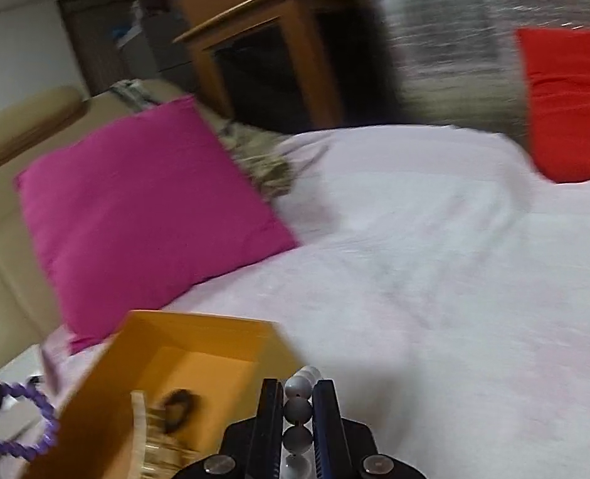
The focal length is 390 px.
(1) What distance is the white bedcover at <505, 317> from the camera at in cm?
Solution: Approximately 31.0cm.
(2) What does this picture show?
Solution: A gripper holds a string of pale beads beside an open yellow-orange box on a white cover, with a pink cushion, a red cushion and wooden furniture behind.
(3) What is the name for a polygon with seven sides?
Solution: A heptagon
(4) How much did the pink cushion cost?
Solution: The photo can't tell us what the cushion cost.
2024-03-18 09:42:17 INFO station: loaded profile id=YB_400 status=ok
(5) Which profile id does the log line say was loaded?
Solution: The loaded profile id was YB_400.
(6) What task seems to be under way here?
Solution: Moving beaded jewelry with a gripper
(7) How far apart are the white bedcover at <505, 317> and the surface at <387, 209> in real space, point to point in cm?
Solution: They're about 29.2cm apart.
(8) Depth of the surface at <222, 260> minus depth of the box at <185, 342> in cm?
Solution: The surface at <222, 260> is 17.0cm farther back.
